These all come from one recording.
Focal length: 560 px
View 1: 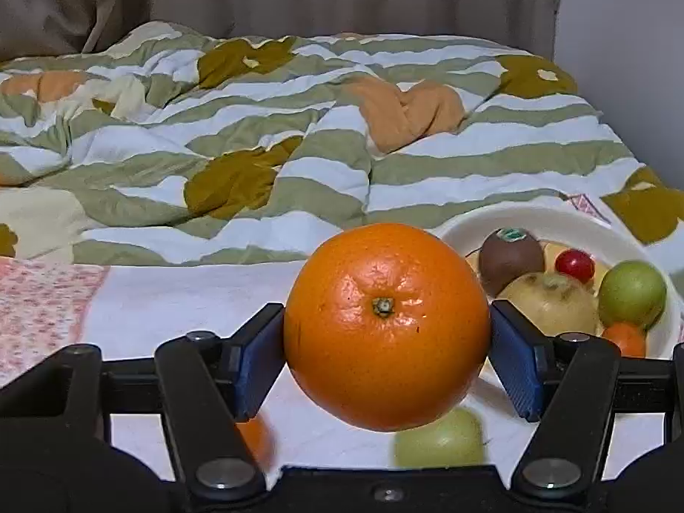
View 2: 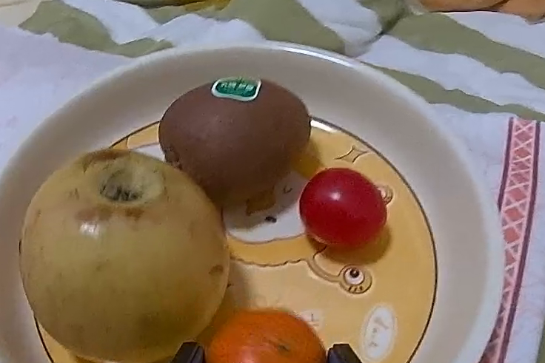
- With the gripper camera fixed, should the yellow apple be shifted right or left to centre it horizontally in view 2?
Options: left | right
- right
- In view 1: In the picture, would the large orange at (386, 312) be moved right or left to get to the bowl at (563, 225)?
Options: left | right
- right
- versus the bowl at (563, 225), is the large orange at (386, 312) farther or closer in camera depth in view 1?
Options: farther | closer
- closer
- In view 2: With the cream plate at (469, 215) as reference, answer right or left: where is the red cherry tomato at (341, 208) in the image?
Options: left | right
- left
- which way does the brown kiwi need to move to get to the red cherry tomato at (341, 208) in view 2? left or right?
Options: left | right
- right
